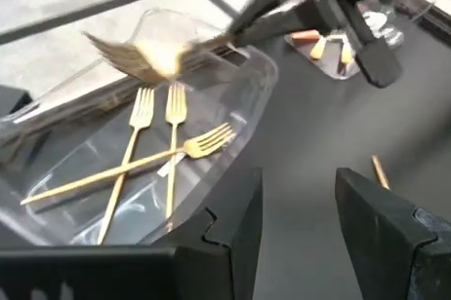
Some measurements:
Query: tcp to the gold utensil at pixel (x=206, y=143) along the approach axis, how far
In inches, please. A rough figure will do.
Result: 10 inches
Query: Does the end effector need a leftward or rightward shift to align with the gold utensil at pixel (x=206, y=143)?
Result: left
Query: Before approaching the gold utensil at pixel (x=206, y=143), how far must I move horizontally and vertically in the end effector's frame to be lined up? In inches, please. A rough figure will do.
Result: 4 inches left, then 4 inches down
